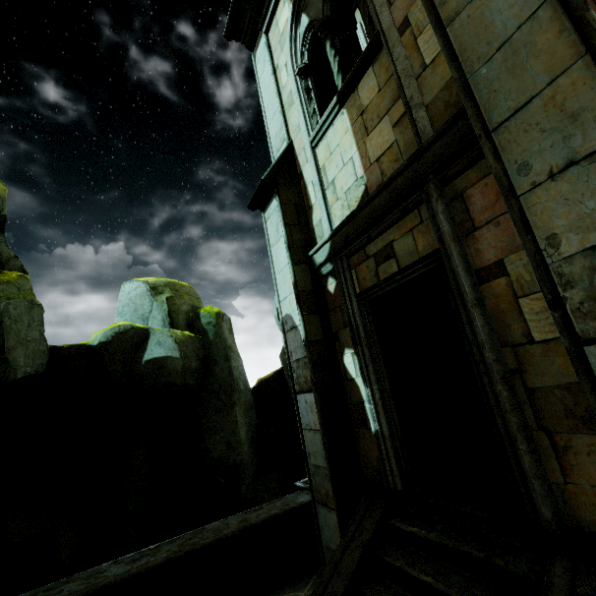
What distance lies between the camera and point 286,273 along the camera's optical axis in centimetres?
558

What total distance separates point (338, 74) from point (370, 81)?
3.42ft

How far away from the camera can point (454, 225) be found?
3.17m

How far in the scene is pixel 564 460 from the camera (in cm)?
247

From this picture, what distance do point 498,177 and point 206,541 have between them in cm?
574

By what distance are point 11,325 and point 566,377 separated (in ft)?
27.2

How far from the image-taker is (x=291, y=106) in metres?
6.32

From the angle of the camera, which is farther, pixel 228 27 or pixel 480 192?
pixel 228 27

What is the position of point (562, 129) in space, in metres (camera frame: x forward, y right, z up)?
(2.00, 1.70, 1.08)

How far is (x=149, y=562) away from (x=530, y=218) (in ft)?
19.4

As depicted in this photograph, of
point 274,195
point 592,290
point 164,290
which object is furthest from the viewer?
point 164,290

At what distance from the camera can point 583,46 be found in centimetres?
189

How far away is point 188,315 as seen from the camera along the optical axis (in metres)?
9.36

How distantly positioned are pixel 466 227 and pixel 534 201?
0.99 m

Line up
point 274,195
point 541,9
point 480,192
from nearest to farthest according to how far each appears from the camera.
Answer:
point 541,9
point 480,192
point 274,195

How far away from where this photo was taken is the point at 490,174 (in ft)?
9.56

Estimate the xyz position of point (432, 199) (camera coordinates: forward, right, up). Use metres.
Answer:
(3.36, 1.44, 1.06)

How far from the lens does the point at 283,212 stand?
566 centimetres

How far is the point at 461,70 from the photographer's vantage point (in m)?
2.57

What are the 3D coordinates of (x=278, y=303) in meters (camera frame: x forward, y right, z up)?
(5.86, -0.36, -0.10)

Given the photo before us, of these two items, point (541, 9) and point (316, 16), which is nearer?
point (541, 9)

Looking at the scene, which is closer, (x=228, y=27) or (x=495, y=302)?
(x=495, y=302)

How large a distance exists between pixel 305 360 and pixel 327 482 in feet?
5.89
